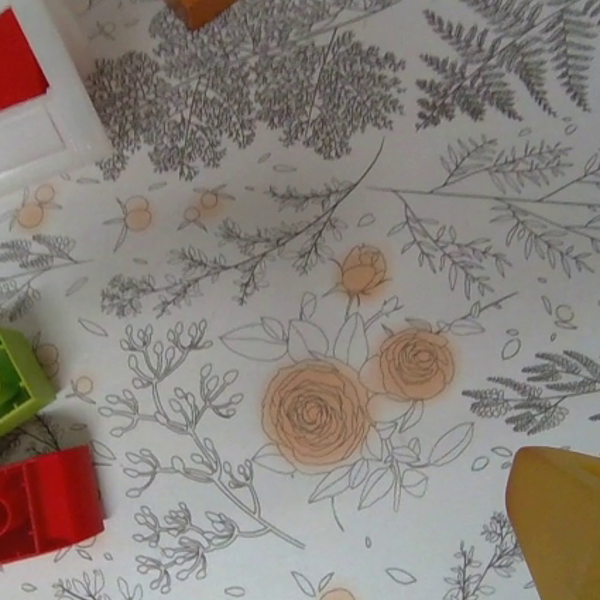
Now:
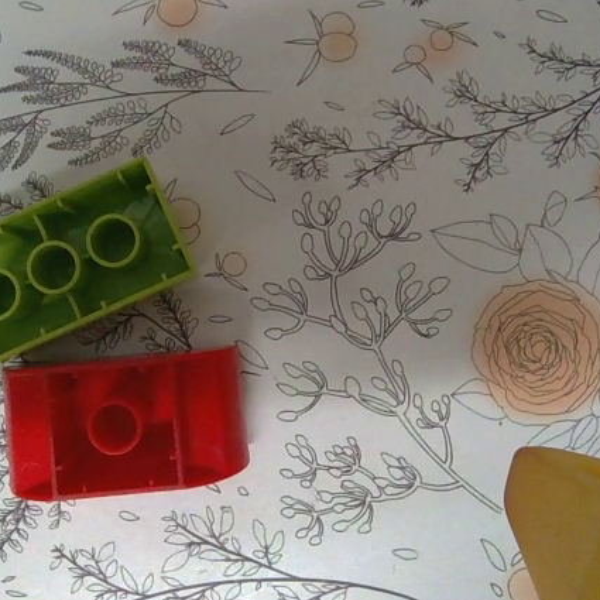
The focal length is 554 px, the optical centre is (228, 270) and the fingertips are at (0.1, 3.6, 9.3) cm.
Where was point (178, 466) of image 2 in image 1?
[35, 539]
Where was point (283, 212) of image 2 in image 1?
[113, 342]
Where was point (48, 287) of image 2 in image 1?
out of view
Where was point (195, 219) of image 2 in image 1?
[55, 358]
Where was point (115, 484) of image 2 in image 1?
out of view
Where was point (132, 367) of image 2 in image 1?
[0, 472]
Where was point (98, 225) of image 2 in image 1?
out of view
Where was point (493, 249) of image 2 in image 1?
[267, 343]
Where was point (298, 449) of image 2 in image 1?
[144, 517]
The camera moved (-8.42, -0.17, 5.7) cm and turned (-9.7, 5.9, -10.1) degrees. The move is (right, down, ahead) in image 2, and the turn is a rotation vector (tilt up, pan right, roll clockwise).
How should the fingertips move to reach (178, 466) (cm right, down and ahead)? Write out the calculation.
Match in image 1: (35, 539)
Lens distortion: small
Without the rotation = (35, 539) rotated by (9.7, -5.9, 10.1) degrees = (-54, 399)
Disparity in x = -54 - 178 = -232 px
Pixels from centre = -54 - 228 = -282 px
Depth = (focal length · move right - pixels from centre · move ahead) / disparity = (554 · (-8.42) - (-282) · 5.7) / (-232) = (-4664.68 - (-1607.4)) / (-232) = -3057.28 / (-232) = 13.2 cm
Right of the camera = (x - centre x) · depth / focal length = (178 - 228) · 13.2 / 554 = -1.2 cm
Down from the camera = (y - centre y) · depth / focal length = (466 - 270) · 13.2 / 554 = 4.7 cm
From the fingertips = (right, down, depth) - fingertips = (-1.2, 4.7, 13.2) - (0.1, 3.6, 9.3) = (-1.3, 1.1, 3.9) cm
Between the fingers? no
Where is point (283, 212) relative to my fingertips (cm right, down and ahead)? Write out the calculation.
Match in image 1: (113, 342)
Lens distortion: small
Without the rotation = (113, 342) rotated by (9.7, -5.9, 10.1) degrees = (50, 222)
Disparity in x = 50 - 283 = -233 px
Pixels from centre = 50 - 228 = -178 px
Depth = (focal length · move right - pixels from centre · move ahead) / disparity = (554 · (-8.42) - (-178) · 5.7) / (-233) = (-4664.68 - (-1014.6)) / (-233) = -3650.08 / (-233) = 15.7 cm
Right of the camera = (x - centre x) · depth / focal length = (283 - 228) · 15.7 / 554 = 1.6 cm
Down from the camera = (y - centre y) · depth / focal length = (212 - 270) · 15.7 / 554 = -1.6 cm
From the fingertips = (right, down, depth) - fingertips = (1.6, -1.6, 15.7) - (0.1, 3.6, 9.3) = (1.5, -5.2, 6.4) cm
Between the fingers? no
